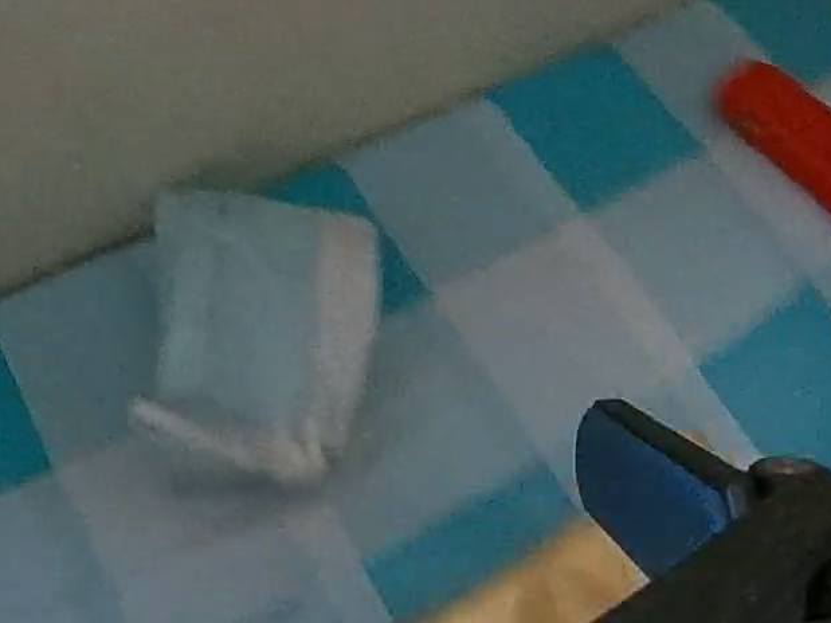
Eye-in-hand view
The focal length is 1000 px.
(1) How wide should I open the fingers to get around the folded blue mask at <261, 344>? In m, please.
Solution: 0.055
(2) Work out how far the folded blue mask at <261, 344> is from the camera's viewpoint. In m, please.
Solution: 0.235
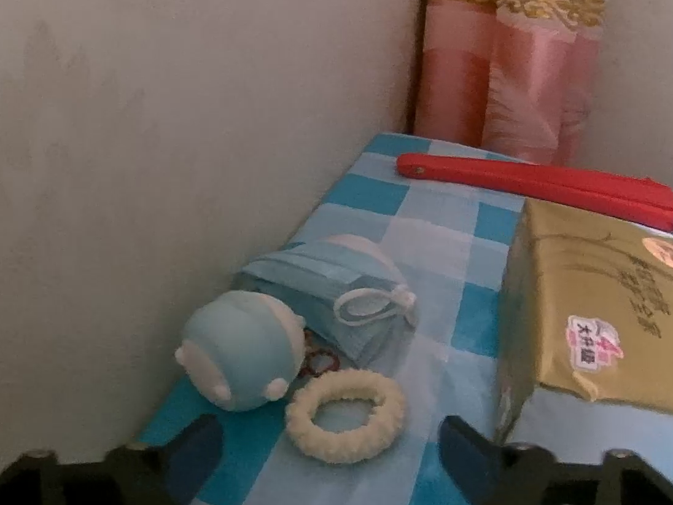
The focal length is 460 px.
(3) How wide should I open the fingers to get around the pale blue squishy toy at <239, 360>? In m, please.
Solution: 0.046
(4) Work out how far the pale blue squishy toy at <239, 360> is from the camera's viewpoint. In m, please.
Solution: 0.165
